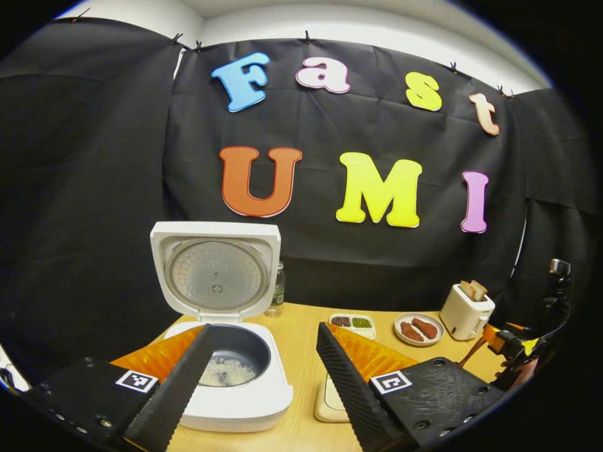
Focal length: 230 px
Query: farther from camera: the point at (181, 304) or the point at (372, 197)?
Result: The point at (372, 197).
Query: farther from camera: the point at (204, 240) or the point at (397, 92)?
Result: The point at (397, 92).
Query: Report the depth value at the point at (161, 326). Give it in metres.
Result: 0.754 m.
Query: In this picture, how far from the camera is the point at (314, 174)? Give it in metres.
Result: 0.771 m.
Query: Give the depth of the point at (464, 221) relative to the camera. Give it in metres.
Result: 0.729 m.
